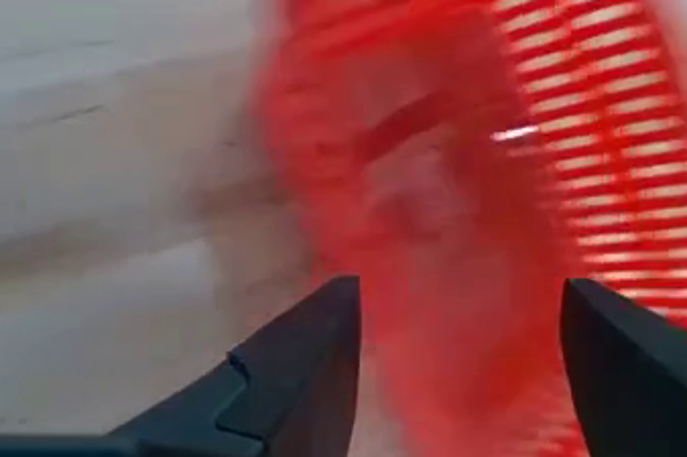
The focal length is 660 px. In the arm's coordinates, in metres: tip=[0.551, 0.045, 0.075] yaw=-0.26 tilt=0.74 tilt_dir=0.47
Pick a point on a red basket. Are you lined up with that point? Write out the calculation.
Red basket: pixel (482, 110)
Going straight down, the gripper lands at: (278, 296)
Gap right in the image ≈ 0.065 m
Gap up in the image ≈ 0.060 m
Image right, in the arm's axes = (cos(yaw), sin(yaw)) = (cos(-0.26), sin(-0.26)) = (0.966, -0.257)
Image up, in the arm's axes = (-sin(yaw), cos(yaw)) = (0.257, 0.966)
Move = gap right * image right + gap up * image up = 0.065 * (0.966, -0.257) + 0.060 * (0.257, 0.966) = (0.078, 0.041) m
Target = tip + move = (0.551, 0.045) + (0.078, 0.041) = (0.629, 0.086) m
Length of the move = sqrt(0.078^2 + 0.041^2) = 0.088 m
Lined up (within 0.02 m)? 0.088 >= 0.02, so no
